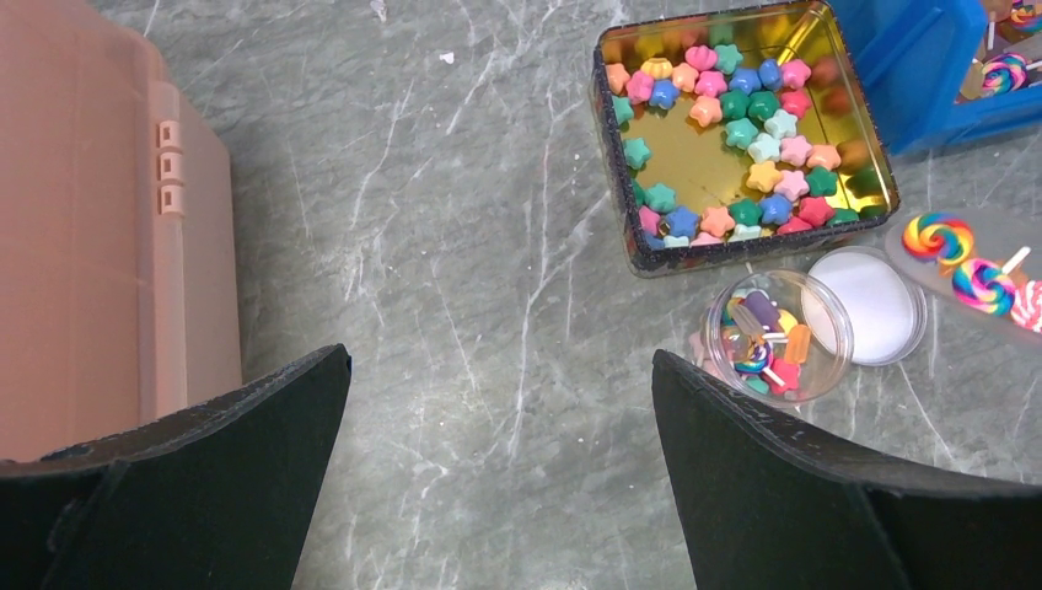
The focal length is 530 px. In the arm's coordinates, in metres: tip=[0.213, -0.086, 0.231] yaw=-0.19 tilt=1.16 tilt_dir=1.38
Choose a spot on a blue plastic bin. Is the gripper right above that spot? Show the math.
Blue plastic bin: pixel (913, 37)
Where the gripper would land: (510, 410)
Offset right in the image ≈ 0.256 m
Offset up in the image ≈ 0.229 m
Image right, in the arm's axes = (cos(yaw), sin(yaw)) = (cos(-0.19), sin(-0.19)) = (0.982, -0.189)
Image up, in the arm's axes = (-sin(yaw), cos(yaw)) = (0.189, 0.982)
Move = offset right × image right + offset up × image up = 0.256 × (0.982, -0.189) + 0.229 × (0.189, 0.982) = (0.295, 0.176) m
Target = tip + move = (0.213, -0.086) + (0.295, 0.176) = (0.508, 0.090) m
Distance to move = √(0.295² + 0.176²) = 0.344 m
Lined up (within 0.02 m)? 0.344 ≥ 0.02, so no
